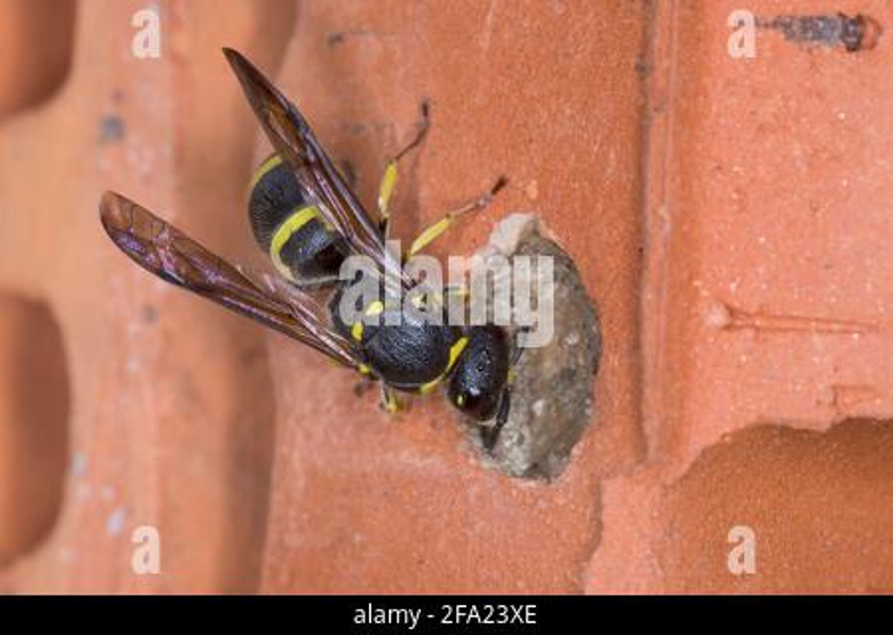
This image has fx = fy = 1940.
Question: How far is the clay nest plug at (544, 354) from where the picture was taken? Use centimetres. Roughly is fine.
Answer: Estimated at 6 cm.

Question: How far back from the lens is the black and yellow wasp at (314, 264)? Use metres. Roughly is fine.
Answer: Around 0.06 m.

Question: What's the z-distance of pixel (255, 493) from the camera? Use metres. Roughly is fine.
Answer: Looks like 0.06 m.

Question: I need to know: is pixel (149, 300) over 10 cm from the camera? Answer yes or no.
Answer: No

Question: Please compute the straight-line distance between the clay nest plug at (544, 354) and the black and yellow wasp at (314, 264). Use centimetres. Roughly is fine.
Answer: They're about 1 cm apart.

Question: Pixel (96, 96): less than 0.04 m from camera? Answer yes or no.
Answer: No

